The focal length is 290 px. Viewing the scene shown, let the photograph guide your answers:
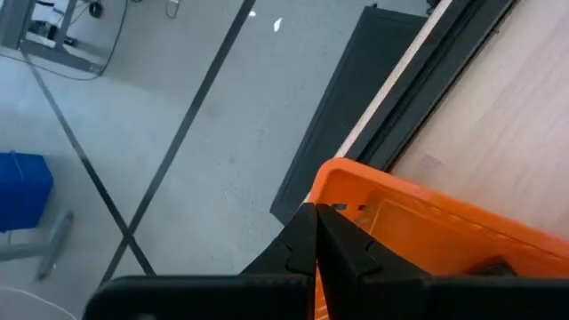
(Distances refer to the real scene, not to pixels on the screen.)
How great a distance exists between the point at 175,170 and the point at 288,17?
0.928 m

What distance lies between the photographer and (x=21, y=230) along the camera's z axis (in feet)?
7.698

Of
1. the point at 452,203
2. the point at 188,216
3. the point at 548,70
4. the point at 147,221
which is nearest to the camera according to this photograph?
the point at 452,203

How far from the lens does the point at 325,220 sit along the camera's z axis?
0.089 m

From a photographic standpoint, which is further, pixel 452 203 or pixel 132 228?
pixel 132 228

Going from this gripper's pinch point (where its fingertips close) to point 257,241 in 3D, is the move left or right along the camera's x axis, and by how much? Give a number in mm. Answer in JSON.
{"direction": "left", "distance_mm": 133}

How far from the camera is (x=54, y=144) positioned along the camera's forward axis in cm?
229.2

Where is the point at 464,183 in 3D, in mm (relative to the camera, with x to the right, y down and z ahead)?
(82, 9, 131)

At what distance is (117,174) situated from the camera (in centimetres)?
177.8

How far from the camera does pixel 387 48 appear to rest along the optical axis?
1.546ft

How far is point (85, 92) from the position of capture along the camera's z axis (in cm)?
208.3

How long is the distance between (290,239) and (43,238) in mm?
2959

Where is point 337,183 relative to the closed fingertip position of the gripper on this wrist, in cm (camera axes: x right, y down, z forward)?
(1.1, -1.1, 1.0)

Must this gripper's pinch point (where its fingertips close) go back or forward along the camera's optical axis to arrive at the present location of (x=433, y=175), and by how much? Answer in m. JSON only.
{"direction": "forward", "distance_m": 0.029}

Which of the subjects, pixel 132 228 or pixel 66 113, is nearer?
pixel 132 228

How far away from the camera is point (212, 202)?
4.436ft

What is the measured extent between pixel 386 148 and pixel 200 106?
142.4 centimetres

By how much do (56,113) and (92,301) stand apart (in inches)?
116.97

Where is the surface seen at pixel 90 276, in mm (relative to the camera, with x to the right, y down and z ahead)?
(-1274, 738, 1846)

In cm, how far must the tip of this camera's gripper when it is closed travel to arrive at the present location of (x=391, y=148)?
5.2

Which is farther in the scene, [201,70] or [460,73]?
[201,70]

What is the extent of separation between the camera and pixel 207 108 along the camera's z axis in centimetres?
141.6

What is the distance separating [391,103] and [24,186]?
2.714 meters

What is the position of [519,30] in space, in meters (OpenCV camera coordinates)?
(0.102, -0.058, 0.125)

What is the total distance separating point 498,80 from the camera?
12.8 cm

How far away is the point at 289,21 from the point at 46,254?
2295 mm

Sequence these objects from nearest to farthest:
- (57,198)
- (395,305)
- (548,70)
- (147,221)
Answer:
(395,305) → (548,70) → (147,221) → (57,198)
